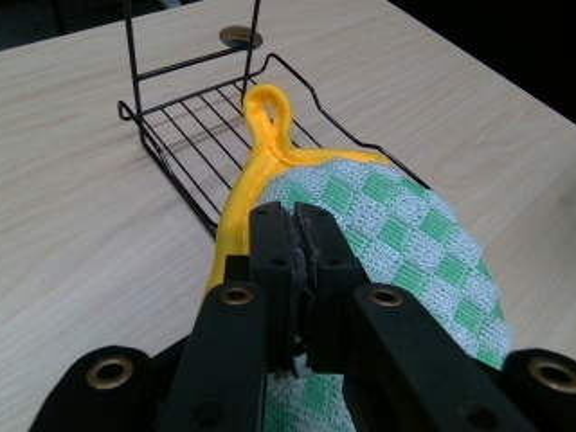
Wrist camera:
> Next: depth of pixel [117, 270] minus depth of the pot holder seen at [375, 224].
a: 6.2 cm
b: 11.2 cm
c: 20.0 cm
b
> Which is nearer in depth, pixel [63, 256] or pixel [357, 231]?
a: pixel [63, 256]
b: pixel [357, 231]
b
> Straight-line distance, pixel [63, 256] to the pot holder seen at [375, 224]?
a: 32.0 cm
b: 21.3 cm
b
